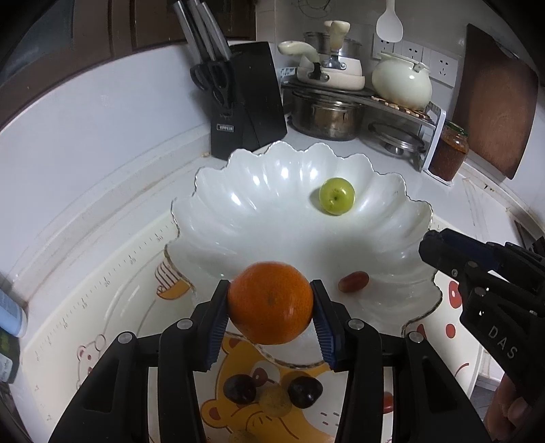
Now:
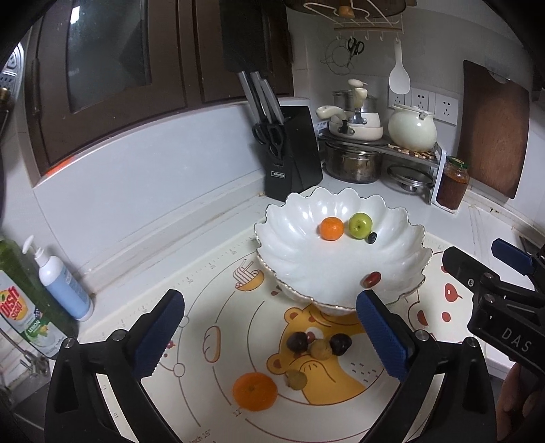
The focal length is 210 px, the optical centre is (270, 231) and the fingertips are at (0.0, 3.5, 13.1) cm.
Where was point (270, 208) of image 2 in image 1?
[202, 172]
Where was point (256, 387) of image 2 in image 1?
out of view
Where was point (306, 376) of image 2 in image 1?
[255, 435]
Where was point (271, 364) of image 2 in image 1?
[206, 413]
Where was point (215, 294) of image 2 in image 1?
[132, 303]
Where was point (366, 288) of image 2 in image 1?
[344, 293]
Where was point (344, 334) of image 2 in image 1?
[310, 377]
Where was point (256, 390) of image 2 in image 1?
out of view
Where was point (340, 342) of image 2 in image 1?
[304, 390]
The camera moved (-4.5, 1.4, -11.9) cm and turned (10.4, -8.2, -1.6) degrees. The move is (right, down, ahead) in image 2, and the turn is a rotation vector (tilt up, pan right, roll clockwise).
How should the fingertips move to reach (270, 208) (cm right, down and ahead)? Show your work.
Same point in image 1: (202, 172)
Lens distortion: too large to triangulate
Depth by eye ≈ 37.2 cm
Right of the camera ≈ 0.1 cm
Down from the camera ≈ -4.2 cm
From the fingertips = (right, down, depth) − fingertips = (0.1, -4.2, 37.2) − (0.0, 3.5, 13.1) = (0.1, -7.7, 24.1) cm
Between the fingers? no
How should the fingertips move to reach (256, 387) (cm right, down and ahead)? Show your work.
Same point in image 1: out of view, so can't triangulate
Depth by eye ≈ 16.7 cm
Right of the camera ≈ -1.4 cm
Down from the camera ≈ 15.6 cm
From the fingertips = (right, down, depth) − fingertips = (-1.4, 15.6, 16.7) − (0.0, 3.5, 13.1) = (-1.4, 12.1, 3.6) cm
Between the fingers? no
